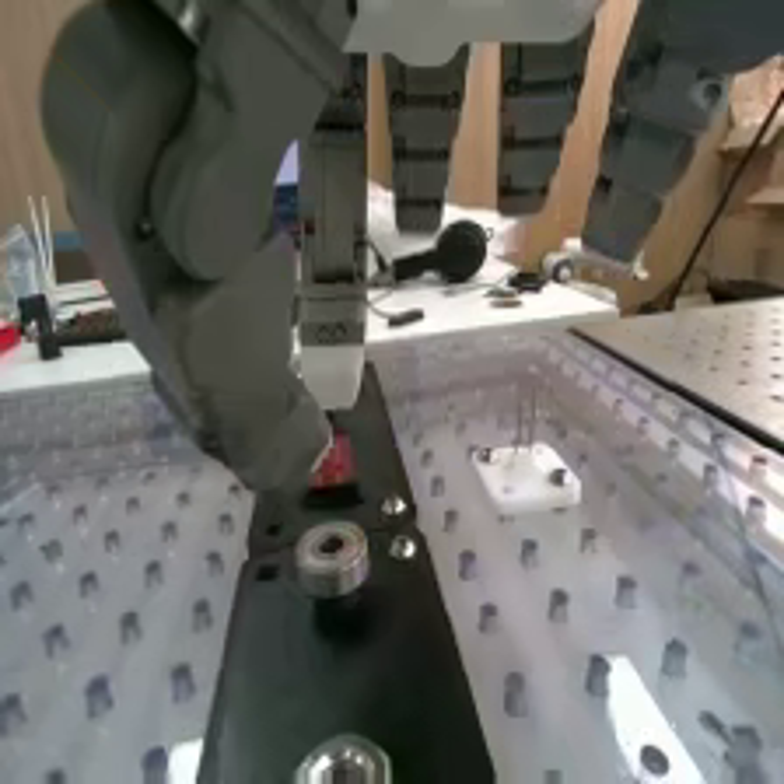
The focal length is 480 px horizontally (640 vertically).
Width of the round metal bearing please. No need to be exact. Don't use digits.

Twenty-three millimetres

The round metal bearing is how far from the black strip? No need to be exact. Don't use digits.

Thirty-four millimetres

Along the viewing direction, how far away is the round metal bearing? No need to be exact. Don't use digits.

One hundred forty-seven millimetres

